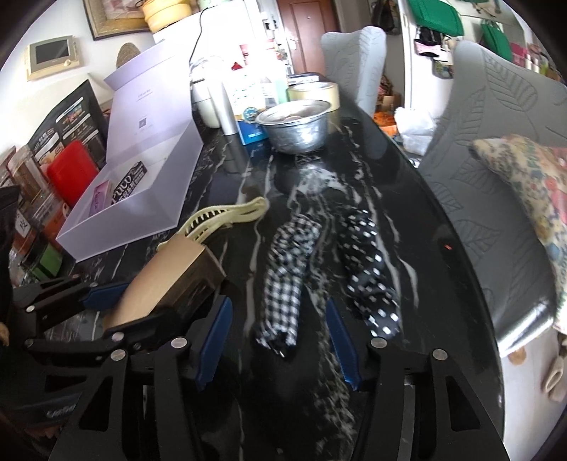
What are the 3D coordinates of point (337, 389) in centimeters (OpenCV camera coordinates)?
(3.5, 8.7, 10.5)

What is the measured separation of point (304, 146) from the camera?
0.245 meters

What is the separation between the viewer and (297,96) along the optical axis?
351mm

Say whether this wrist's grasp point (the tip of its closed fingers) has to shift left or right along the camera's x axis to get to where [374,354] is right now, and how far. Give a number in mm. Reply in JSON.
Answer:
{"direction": "right", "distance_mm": 35}

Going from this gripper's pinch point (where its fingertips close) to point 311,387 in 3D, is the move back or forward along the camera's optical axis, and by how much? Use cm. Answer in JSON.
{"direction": "back", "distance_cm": 2.0}

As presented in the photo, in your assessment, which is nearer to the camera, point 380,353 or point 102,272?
point 380,353

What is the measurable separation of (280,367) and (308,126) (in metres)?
0.236

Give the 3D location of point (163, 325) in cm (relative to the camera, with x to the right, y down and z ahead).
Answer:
(-7.5, 5.3, 11.9)

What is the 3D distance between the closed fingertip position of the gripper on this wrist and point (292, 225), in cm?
5.3

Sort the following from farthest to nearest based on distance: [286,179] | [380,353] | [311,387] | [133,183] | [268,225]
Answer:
[133,183], [286,179], [268,225], [311,387], [380,353]

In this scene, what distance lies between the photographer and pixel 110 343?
7.9cm

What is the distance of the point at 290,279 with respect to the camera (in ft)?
0.411

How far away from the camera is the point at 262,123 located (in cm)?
23.3

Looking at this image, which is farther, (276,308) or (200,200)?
(200,200)

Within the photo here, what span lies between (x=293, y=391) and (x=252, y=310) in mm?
65

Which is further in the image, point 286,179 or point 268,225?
point 286,179

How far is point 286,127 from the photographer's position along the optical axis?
0.737ft

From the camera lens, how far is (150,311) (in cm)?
11.8

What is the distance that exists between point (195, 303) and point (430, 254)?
0.609 feet

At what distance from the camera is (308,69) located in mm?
2781

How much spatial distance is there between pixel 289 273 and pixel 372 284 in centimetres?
5.1

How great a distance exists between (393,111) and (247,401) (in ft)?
7.588

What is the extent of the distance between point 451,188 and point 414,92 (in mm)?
1703

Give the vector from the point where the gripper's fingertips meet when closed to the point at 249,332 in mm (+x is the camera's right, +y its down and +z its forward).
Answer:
(-21, 25, 10)

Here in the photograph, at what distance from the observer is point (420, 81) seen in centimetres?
113.0

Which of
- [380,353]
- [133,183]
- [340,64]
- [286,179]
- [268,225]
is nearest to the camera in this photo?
[380,353]

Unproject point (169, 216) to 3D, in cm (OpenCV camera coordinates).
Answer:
(-12.0, -2.9, 21.7)
